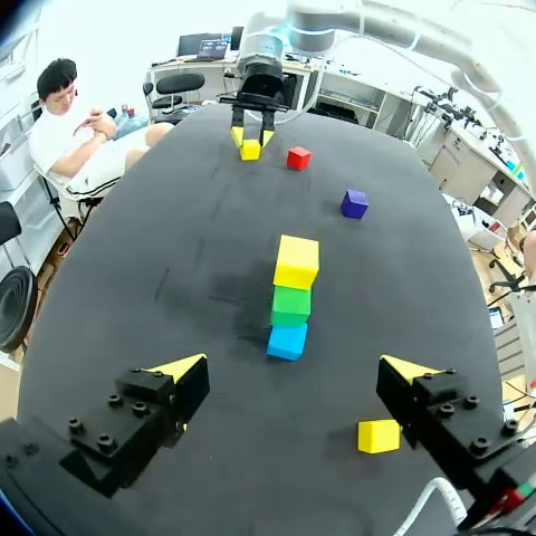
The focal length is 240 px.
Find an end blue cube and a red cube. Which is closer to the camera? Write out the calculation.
End blue cube: at (287, 341), depth ~ 20.0 cm
Red cube: at (299, 156), depth ~ 37.5 cm
Depths: 20.0 < 37.5
Closer to the camera: end blue cube
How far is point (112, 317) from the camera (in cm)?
20.2
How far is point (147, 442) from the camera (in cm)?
4.4
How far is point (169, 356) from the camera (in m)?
0.198
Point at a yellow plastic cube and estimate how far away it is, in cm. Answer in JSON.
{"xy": [250, 150], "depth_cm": 37.8}
